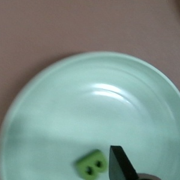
How wide is the green letter at 91,164, for grasping purposes?
~3 centimetres
